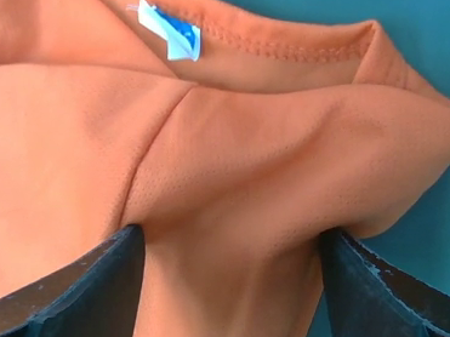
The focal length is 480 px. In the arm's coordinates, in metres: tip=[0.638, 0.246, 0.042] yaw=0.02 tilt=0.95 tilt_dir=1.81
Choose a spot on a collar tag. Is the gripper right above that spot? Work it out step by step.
Collar tag: pixel (169, 30)
Going straight down, the gripper lands at: (231, 234)
Offset right in the image ≈ -0.021 m
Offset up in the image ≈ 0.065 m
Image right, in the arm's axes = (cos(yaw), sin(yaw)) = (cos(0.02), sin(0.02)) = (1.000, 0.020)
Image up, in the arm's axes = (-sin(yaw), cos(yaw)) = (-0.020, 1.000)
Move = offset right × image right + offset up × image up = -0.021 × (1.000, 0.020) + 0.065 × (-0.020, 1.000) = (-0.022, 0.065) m
Target = tip + move = (0.638, 0.246) + (-0.022, 0.065) = (0.616, 0.311) m
Length of the move = √((-0.022)² + 0.065²) = 0.069 m
Lined up (within 0.02 m)? 0.069 ≥ 0.02, so no
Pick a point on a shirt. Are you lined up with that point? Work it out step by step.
Shirt: pixel (256, 166)
Going straight down, the gripper lands at: (231, 234)
Offset right in the image ≈ 0.011 m
Offset up in the image ≈ 0.021 m
Image right, in the arm's axes = (cos(yaw), sin(yaw)) = (cos(0.02), sin(0.02)) = (1.000, 0.020)
Image up, in the arm's axes = (-sin(yaw), cos(yaw)) = (-0.020, 1.000)
Move = offset right × image right + offset up × image up = 0.011 × (1.000, 0.020) + 0.021 × (-0.020, 1.000) = (0.011, 0.021) m
Target = tip + move = (0.638, 0.246) + (0.011, 0.021) = (0.649, 0.267) m
Length of the move = √(0.011² + 0.021²) = 0.024 m
Lined up (within 0.02 m)? 0.024 ≥ 0.02, so no
